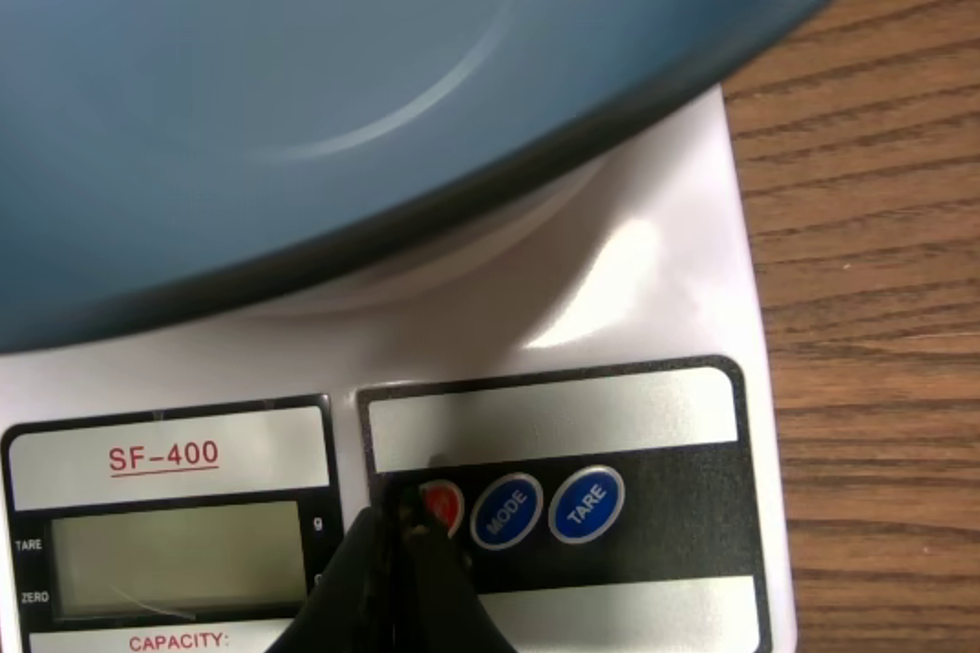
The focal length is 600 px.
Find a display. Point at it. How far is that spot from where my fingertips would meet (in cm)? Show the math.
Where the fingertips would meet: at (396, 540), depth: about 9.5 cm
Display: at (187, 560), depth: about 11.4 cm
Ahead = object depth - fingertip depth = 11.4 - 9.5 = 1.9 cm
Right of the fingertips: about -4.0 cm
Down from the fingertips: about 1.1 cm
Total distance = sqrt(ahead^2 + right^2 + down^2) = sqrt(1.9^2 + (-4.0)^2 + 1.1^2) = 4.6 cm
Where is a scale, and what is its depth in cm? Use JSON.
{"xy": [523, 374], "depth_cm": 10.8}
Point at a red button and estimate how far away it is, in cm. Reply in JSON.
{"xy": [443, 496], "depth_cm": 10.9}
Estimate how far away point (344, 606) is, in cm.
6.4
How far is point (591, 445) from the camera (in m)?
0.106
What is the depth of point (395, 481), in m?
0.110
